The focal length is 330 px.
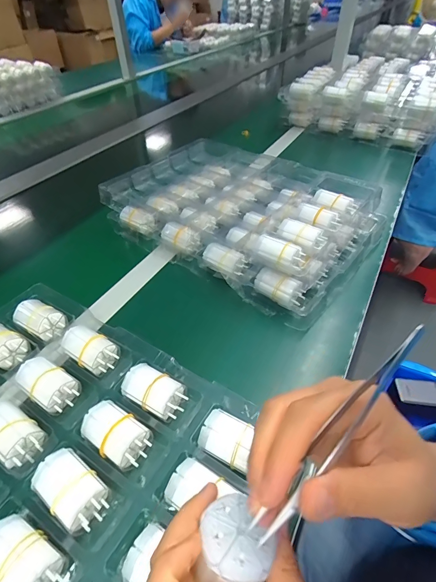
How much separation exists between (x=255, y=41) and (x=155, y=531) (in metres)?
2.462

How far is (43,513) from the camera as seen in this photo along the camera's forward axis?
0.843ft

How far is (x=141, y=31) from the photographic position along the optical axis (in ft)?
5.755

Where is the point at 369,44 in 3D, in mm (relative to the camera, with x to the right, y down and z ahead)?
(679, -1102, 1460)

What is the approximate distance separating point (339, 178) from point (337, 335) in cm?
28.8

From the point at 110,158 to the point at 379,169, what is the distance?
1247 millimetres

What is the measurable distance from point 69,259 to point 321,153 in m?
1.437

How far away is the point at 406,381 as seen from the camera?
2.009 feet

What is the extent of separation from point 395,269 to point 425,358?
18.16 inches

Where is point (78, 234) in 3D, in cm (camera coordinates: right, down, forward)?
(-75.8, -30.7, 176.9)

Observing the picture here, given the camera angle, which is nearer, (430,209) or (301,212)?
(301,212)

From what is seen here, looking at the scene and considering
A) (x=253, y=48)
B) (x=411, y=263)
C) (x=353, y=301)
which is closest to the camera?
(x=353, y=301)

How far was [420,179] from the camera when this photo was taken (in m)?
1.094

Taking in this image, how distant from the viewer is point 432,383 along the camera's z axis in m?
0.609

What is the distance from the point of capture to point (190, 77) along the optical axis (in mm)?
1905

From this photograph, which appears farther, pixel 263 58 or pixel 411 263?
pixel 263 58

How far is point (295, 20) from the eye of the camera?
2.185 meters

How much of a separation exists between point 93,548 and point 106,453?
6.6 cm

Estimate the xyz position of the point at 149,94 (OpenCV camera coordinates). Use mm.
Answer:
(-407, -1161, 1925)

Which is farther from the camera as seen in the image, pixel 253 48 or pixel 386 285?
pixel 253 48

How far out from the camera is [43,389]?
0.323 meters

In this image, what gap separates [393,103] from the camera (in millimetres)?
762

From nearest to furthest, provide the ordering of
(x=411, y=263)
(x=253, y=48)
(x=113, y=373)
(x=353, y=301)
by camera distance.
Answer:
(x=113, y=373) → (x=353, y=301) → (x=411, y=263) → (x=253, y=48)
